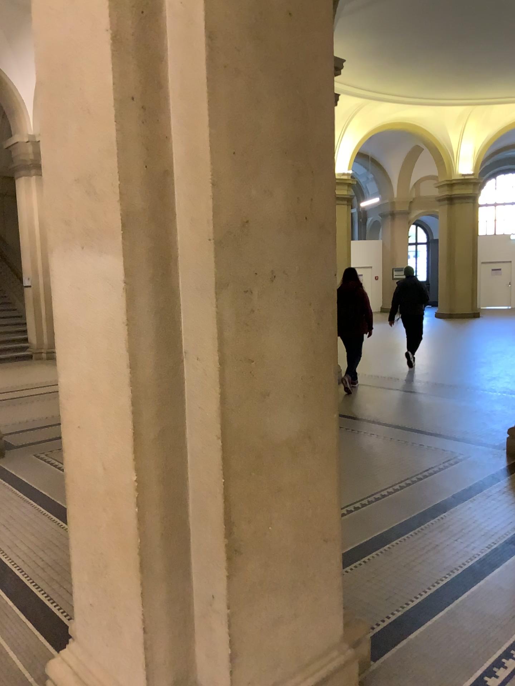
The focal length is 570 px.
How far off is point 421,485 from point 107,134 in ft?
11.6

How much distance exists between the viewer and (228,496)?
1.72m

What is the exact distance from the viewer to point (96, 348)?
1.78 m

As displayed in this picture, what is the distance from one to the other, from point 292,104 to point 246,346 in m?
0.78

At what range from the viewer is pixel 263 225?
175cm

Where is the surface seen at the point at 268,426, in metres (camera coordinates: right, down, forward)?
(0.04, 0.29, 1.81)

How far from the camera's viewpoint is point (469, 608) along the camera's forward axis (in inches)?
107

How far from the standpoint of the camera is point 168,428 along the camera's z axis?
181cm

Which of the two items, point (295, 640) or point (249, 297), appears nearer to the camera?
point (249, 297)

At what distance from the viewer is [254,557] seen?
5.90 feet

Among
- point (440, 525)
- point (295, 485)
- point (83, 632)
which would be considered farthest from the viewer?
point (440, 525)

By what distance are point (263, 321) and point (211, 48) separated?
0.79 meters

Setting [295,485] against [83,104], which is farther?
[295,485]

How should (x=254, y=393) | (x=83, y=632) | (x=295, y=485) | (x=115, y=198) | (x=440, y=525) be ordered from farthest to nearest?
(x=440, y=525), (x=83, y=632), (x=295, y=485), (x=254, y=393), (x=115, y=198)

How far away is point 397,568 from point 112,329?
2.24 m

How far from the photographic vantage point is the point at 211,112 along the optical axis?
1.58m

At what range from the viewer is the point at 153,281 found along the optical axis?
1686 millimetres

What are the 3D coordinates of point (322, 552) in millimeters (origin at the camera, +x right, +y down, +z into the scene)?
(230, 761, 2004)

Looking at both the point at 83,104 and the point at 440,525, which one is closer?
the point at 83,104

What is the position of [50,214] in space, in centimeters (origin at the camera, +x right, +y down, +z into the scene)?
(-72, -43, 201)

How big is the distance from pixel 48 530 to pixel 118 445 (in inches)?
91.7

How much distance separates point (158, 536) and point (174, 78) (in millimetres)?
1372

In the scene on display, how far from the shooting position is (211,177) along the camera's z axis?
1.61 meters
